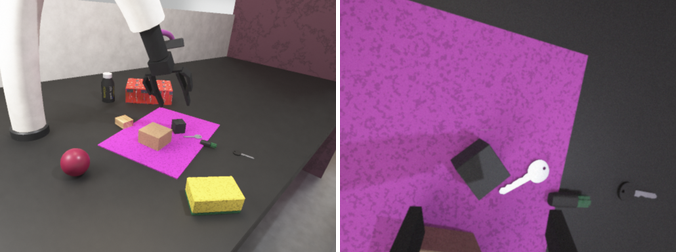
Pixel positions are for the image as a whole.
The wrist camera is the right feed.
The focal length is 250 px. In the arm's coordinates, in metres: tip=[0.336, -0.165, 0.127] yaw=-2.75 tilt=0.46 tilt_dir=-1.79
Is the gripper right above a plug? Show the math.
Plug: at (568, 200)
Going straight down, the gripper lands at: (459, 176)
Gap right in the picture ≈ 0.106 m
Gap up in the picture ≈ -0.027 m
Picture right, in the arm's axes = (cos(yaw), sin(yaw)) = (cos(-2.75), sin(-2.75)) = (-0.924, -0.382)
Picture up, in the arm's axes = (-sin(yaw), cos(yaw)) = (0.382, -0.924)
Move = gap right × picture right + gap up × picture up = 0.106 × (-0.924, -0.382) + (-0.027) × (0.382, -0.924) = (-0.108, -0.016) m
New position = tip + move = (0.336, -0.165) + (-0.108, -0.016) = (0.228, -0.181) m
Length of the move = √((-0.108)² + (-0.016)²) = 0.109 m
Lined up (within 0.02 m)? 0.109 ≥ 0.02, so no
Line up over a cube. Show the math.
Cube: at (480, 168)
Going straight down, the gripper lands at: (459, 176)
Gap right in the picture ≈ 0.011 m
Gap up in the picture ≈ 0.015 m
Picture right, in the arm's axes = (cos(yaw), sin(yaw)) = (cos(-2.75), sin(-2.75)) = (-0.924, -0.382)
Picture up, in the arm's axes = (-sin(yaw), cos(yaw)) = (0.382, -0.924)
Move = gap right × picture right + gap up × picture up = 0.011 × (-0.924, -0.382) + 0.015 × (0.382, -0.924) = (-0.004, -0.018) m
New position = tip + move = (0.336, -0.165) + (-0.004, -0.018) = (0.332, -0.183) m
Length of the move = √((-0.004)² + (-0.018)²) = 0.018 m
Lined up already (within 0.02 m)? 0.018 < 0.02, so yes
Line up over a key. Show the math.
Key: at (531, 174)
Going straight down, the gripper lands at: (459, 176)
Gap right in the picture ≈ 0.070 m
Gap up in the picture ≈ -0.002 m
Picture right, in the arm's axes = (cos(yaw), sin(yaw)) = (cos(-2.75), sin(-2.75)) = (-0.924, -0.382)
Picture up, in the arm's axes = (-sin(yaw), cos(yaw)) = (0.382, -0.924)
Move = gap right × picture right + gap up × picture up = 0.070 × (-0.924, -0.382) + (-0.002) × (0.382, -0.924) = (-0.065, -0.025) m
New position = tip + move = (0.336, -0.165) + (-0.065, -0.025) = (0.271, -0.190) m
Length of the move = √((-0.065)² + (-0.025)²) = 0.070 m
Lined up already (within 0.02 m)? 0.070 ≥ 0.02, so no
